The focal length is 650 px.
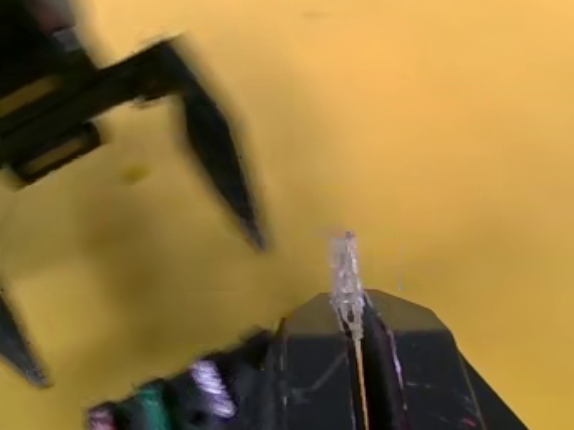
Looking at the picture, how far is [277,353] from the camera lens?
0.244 ft

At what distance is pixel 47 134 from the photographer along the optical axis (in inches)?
8.52

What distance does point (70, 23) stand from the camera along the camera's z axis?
197mm

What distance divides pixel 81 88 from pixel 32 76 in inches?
0.71

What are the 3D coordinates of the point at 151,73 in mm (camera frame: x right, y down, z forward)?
(-46, -48, 225)

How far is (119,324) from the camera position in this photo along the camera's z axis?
23.1 centimetres

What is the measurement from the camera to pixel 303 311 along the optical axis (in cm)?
8.5

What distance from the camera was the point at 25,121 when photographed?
0.21 metres

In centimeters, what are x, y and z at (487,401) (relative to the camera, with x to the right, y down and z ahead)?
(2.1, 2.0, 6.7)

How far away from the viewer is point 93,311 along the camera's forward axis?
236 mm

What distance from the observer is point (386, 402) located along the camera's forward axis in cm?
7.0

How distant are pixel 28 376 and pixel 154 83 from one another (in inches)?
4.15
